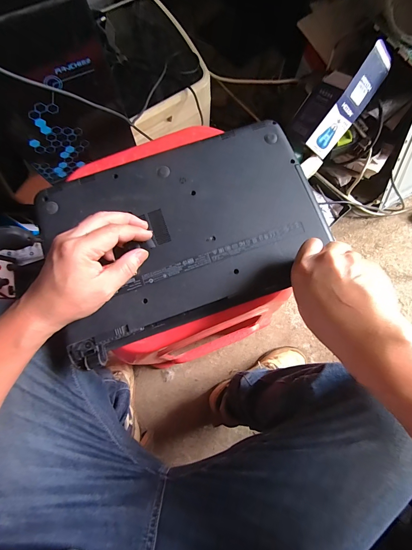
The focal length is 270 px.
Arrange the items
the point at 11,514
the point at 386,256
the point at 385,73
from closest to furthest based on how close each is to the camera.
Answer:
the point at 11,514
the point at 385,73
the point at 386,256

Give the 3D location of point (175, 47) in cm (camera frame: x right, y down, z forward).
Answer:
(-6.4, -47.7, 55.7)

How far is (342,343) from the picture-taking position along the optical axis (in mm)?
227

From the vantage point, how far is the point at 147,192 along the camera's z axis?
332 mm

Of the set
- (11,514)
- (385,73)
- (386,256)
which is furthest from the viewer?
(386,256)

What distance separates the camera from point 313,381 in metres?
0.349

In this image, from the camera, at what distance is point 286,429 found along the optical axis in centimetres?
34.1

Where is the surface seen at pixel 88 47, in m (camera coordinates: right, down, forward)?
(-0.133, -0.258, 0.302)

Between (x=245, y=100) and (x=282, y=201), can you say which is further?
(x=245, y=100)

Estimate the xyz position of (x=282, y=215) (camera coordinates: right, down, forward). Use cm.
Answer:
(9.4, -7.3, 32.6)

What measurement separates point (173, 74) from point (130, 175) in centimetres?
37.3

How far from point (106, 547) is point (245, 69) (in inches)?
45.93

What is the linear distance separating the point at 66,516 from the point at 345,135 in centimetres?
83.1

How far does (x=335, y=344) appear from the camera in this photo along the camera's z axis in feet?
0.766

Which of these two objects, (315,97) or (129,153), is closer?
(129,153)

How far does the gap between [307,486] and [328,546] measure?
5.9cm

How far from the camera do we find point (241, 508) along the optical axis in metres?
0.311

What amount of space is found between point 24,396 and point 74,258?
185 millimetres

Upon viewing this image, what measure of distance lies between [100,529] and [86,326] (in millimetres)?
235

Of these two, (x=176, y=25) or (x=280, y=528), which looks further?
(x=176, y=25)

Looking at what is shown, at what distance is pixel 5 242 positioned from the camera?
0.527 meters

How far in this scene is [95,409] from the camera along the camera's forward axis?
357 millimetres

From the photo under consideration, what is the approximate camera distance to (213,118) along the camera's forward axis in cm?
86.2
